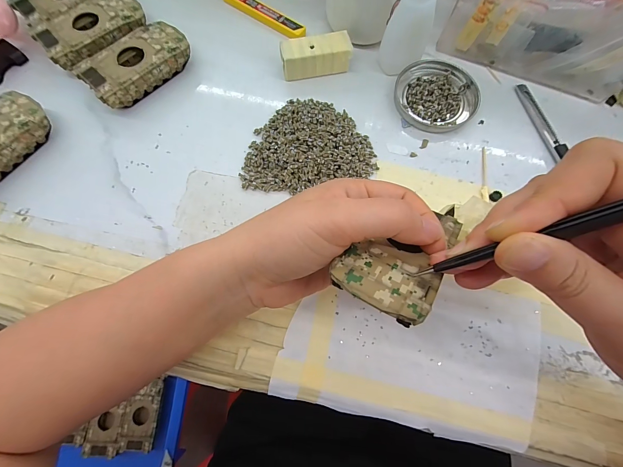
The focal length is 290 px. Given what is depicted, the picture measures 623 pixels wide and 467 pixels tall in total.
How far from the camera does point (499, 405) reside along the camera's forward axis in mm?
203

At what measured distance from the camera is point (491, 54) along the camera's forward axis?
0.952 ft

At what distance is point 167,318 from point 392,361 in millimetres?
157

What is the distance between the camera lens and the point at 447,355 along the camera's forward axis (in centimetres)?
21.3

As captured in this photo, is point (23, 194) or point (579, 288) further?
point (23, 194)

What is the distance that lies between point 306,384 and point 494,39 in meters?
0.35

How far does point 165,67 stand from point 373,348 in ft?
1.01

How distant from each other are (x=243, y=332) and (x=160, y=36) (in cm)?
28.1

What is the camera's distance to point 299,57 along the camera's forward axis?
26.3cm

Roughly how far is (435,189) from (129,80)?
0.943ft

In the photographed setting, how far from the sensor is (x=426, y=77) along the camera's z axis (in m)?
0.29

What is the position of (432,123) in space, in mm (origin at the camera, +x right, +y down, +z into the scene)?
(116, -105, 273)

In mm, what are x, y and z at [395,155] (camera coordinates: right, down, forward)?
(78, -72, 263)

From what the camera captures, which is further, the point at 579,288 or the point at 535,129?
the point at 535,129

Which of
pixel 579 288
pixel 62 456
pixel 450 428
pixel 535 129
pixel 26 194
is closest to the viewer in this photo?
pixel 579 288

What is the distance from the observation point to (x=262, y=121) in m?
0.27

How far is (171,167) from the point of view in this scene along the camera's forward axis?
10.09 inches

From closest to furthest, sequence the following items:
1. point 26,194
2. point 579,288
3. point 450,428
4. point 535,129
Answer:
point 579,288, point 450,428, point 26,194, point 535,129

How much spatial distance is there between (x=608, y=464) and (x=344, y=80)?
36.9 cm

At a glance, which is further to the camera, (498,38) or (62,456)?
(62,456)

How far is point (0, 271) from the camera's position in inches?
8.91

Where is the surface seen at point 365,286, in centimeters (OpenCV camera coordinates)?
(2.5, 2.5, 13.3)

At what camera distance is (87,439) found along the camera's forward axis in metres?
0.42
